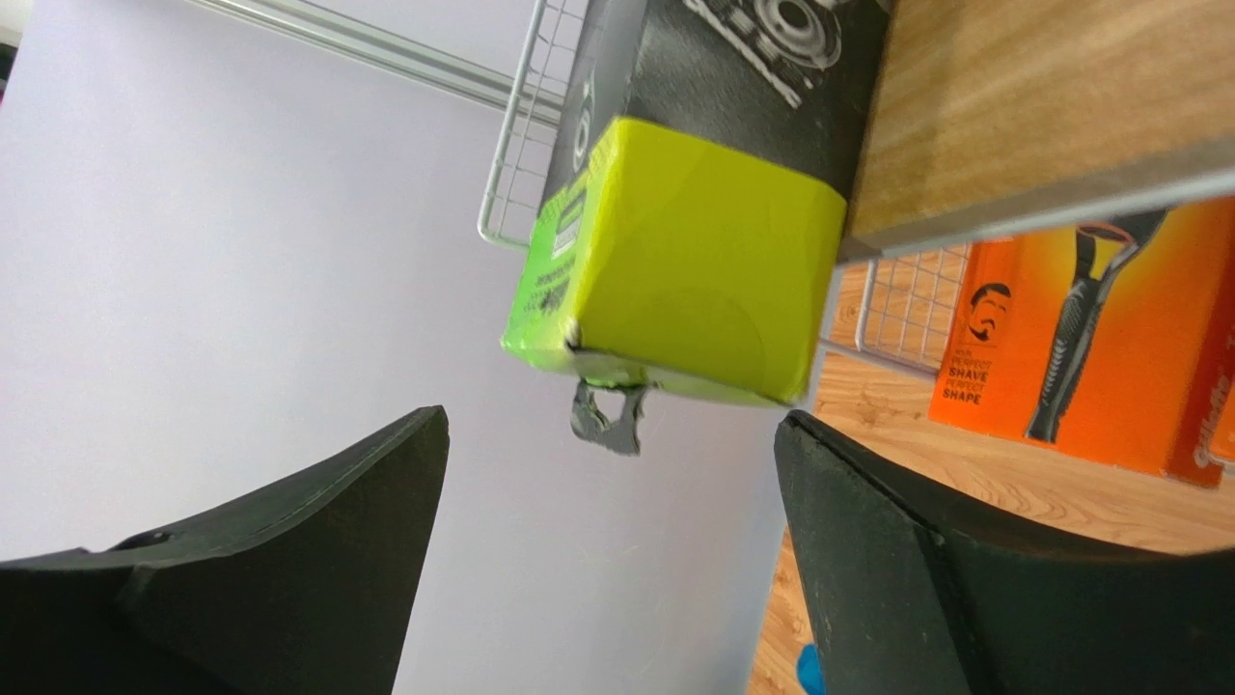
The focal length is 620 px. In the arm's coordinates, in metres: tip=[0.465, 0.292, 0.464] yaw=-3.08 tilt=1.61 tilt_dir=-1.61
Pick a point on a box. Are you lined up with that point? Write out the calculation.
Box: pixel (1086, 355)
Where the gripper would land, going straight down: (1107, 549)
Gap right in the image ≈ 0.030 m (as if seen from straight overhead; perspective puts the point's pixel left of the landing spot)
Gap up in the image ≈ 0.059 m
Image right, in the arm's axes = (cos(yaw), sin(yaw)) = (cos(-3.08), sin(-3.08)) = (-0.998, -0.062)
Image up, in the arm's axes = (-sin(yaw), cos(yaw)) = (0.062, -0.998)
Move = gap right × image right + gap up × image up = 0.030 × (-0.998, -0.062) + 0.059 × (0.062, -0.998) = (-0.026, -0.061) m
Goal = tip + move = (0.465, 0.292) + (-0.026, -0.061) = (0.439, 0.231) m
Length of the move = √((-0.026)² + (-0.061)²) = 0.066 m
Lined up (within 0.02 m)? 0.066 ≥ 0.02, so no
